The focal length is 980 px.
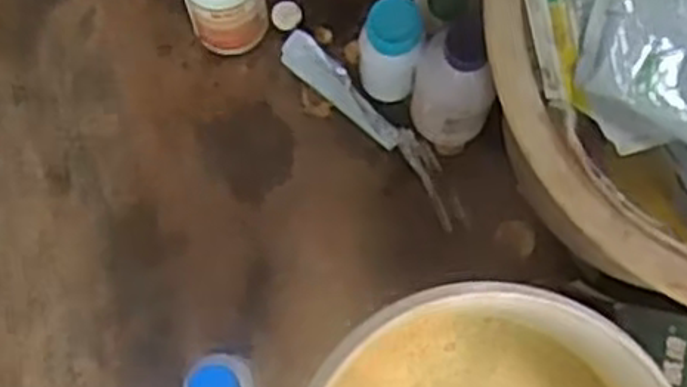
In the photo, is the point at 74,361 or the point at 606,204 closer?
the point at 606,204

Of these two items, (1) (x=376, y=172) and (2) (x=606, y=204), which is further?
(1) (x=376, y=172)

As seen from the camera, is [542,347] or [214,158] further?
[214,158]

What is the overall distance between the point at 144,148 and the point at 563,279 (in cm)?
49.7

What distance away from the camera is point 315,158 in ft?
3.685

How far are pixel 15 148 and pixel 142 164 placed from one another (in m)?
0.150

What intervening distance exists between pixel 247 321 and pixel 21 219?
0.940 feet

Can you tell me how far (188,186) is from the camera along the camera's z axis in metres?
1.117

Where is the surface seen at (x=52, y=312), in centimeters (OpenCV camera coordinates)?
(-32.7, 13.4, 108.9)

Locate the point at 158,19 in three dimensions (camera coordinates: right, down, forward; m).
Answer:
(-0.219, -0.206, 1.150)

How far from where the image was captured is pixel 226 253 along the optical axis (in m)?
1.103

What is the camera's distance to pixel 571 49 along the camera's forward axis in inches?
30.20

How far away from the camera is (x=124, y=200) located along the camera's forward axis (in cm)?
112.0

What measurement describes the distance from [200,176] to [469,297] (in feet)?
1.444

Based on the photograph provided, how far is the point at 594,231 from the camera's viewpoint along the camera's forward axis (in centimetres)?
73.6

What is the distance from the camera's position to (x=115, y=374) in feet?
3.556

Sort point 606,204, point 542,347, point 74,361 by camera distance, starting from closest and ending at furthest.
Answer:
point 606,204
point 542,347
point 74,361

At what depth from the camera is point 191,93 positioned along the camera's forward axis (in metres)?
1.129

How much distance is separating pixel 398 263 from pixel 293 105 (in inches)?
8.53

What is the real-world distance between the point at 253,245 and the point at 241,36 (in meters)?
0.240

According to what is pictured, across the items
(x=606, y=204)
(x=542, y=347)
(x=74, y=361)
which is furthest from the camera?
(x=74, y=361)

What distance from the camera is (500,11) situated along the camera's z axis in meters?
0.761

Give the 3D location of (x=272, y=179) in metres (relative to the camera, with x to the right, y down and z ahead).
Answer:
(-0.081, -0.016, 1.116)
